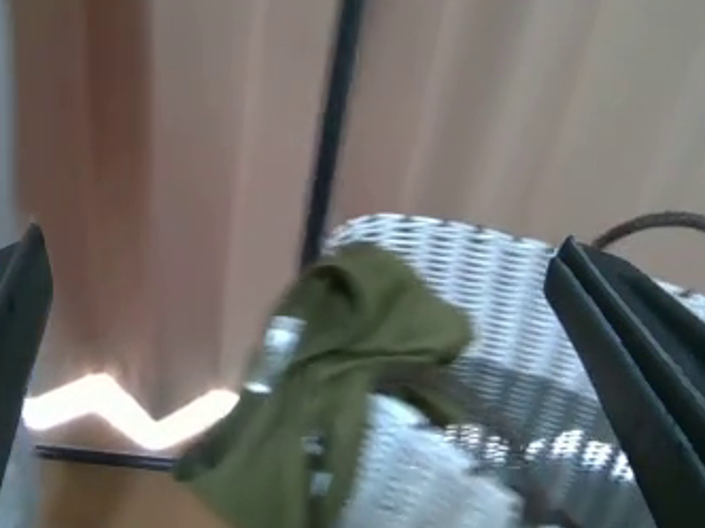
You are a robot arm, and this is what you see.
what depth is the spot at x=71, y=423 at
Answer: Roughly 861 millimeters
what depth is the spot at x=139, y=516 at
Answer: Roughly 782 millimeters
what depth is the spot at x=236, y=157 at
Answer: Roughly 780 millimeters
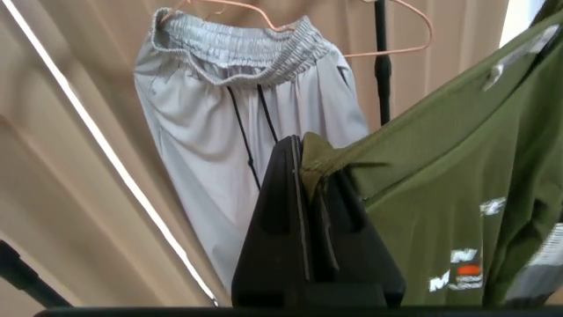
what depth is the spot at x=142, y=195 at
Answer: Roughly 606 millimeters
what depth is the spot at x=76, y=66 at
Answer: Roughly 453 millimeters
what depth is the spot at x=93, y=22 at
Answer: Roughly 483 millimeters
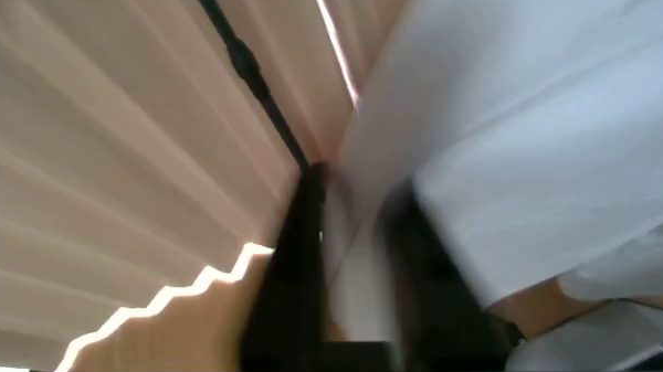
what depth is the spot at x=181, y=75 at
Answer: Roughly 674 millimeters
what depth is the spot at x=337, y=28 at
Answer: Roughly 686 millimeters
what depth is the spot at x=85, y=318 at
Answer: Roughly 1178 millimeters
